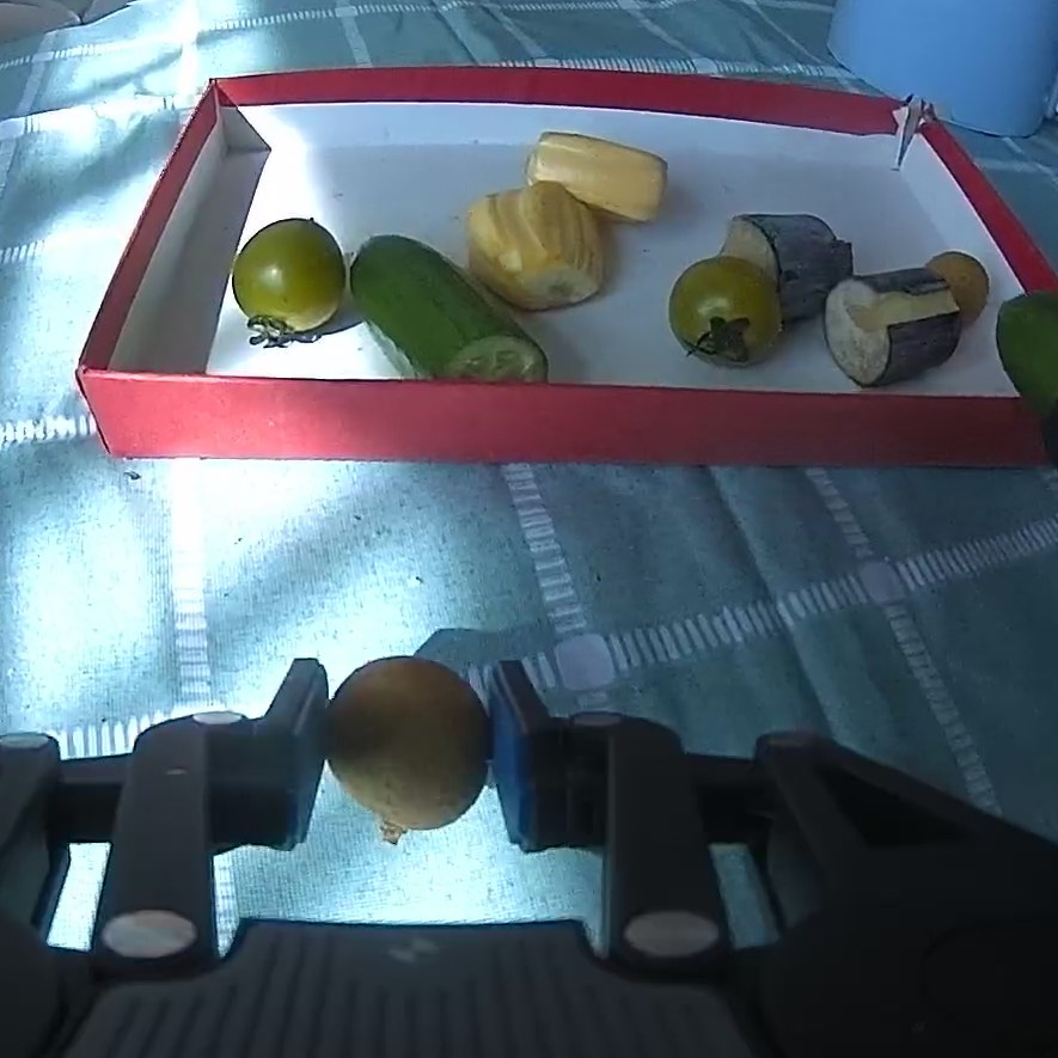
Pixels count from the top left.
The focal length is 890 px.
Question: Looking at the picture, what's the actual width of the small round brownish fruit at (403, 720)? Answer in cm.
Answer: 2.7 centimeters.

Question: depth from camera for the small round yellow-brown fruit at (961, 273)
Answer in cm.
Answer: 26.6 centimeters.

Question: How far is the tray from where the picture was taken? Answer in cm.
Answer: 35.8 centimeters.

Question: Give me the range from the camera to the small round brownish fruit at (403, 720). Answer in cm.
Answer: 13.7 centimeters.

